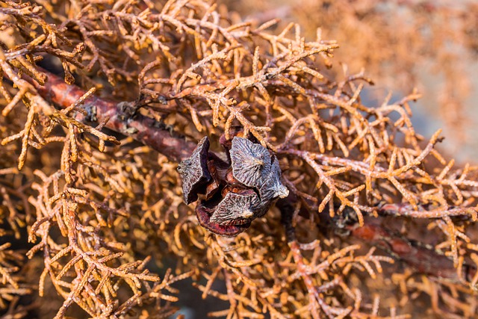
The width of the open seed pod at pixel (231, 184) is 0.024 m.
